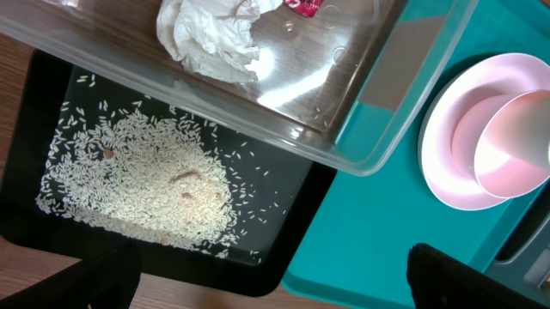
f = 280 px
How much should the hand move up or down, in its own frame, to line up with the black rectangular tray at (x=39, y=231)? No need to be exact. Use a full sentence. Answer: The gripper's vertical error to the black rectangular tray at (x=39, y=231), expressed in its own frame, is 117 millimeters down.
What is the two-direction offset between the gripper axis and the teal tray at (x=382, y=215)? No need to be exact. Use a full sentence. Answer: In gripper coordinates, pointing the fingers straight at the teal tray at (x=382, y=215) calls for a shift of 135 millimeters right and 150 millimeters down.
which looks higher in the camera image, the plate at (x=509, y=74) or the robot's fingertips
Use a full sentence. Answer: The plate at (x=509, y=74) is higher in the camera image.
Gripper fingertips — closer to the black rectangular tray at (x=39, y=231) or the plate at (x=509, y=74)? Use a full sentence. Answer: Looking at the black rectangular tray at (x=39, y=231) and the plate at (x=509, y=74), the one closer to the robot's fingers is the black rectangular tray.
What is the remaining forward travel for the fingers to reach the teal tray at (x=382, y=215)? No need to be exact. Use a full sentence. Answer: Along the tool axis, the teal tray at (x=382, y=215) sits beyond the tool tip by 212 millimeters.
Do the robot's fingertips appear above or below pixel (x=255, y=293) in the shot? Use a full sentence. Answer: The robot's fingertips appear above pixel (x=255, y=293) in the shot.
